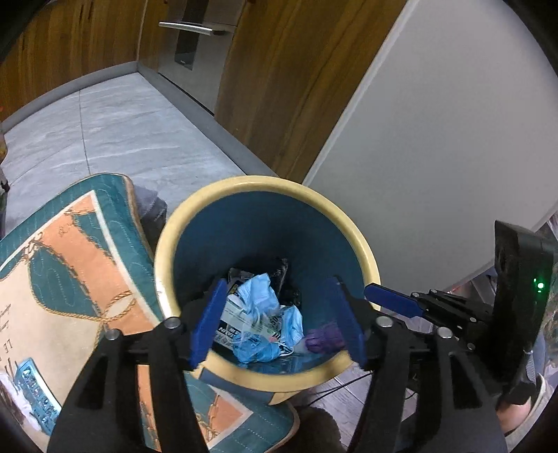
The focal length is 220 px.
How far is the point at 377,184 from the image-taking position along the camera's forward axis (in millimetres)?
271

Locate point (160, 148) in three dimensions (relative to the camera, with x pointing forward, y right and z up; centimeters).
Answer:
(60.8, -38.9, 26.7)

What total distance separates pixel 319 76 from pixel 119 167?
1.994ft

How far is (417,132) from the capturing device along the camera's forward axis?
0.197 meters

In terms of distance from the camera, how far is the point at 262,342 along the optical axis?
285mm

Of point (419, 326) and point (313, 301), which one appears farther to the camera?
point (419, 326)

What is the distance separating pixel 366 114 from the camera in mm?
230

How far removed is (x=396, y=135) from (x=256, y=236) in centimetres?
25.4

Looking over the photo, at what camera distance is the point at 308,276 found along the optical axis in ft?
1.209

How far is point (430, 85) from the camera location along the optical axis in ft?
0.506

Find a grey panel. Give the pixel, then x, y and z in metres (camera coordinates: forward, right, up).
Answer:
(436, 139), at (0.185, 0.187, 0.104)

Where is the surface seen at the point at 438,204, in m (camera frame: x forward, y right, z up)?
(0.218, 0.208, 0.032)

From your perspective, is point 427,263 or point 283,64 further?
point 283,64

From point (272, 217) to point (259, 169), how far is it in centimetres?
31.2

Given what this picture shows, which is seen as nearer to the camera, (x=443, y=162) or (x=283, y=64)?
(x=443, y=162)

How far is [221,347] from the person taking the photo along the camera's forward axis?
0.923ft

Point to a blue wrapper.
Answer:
(35, 394)

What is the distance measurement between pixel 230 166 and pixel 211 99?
23.5 cm

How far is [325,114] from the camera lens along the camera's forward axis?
1.228 feet
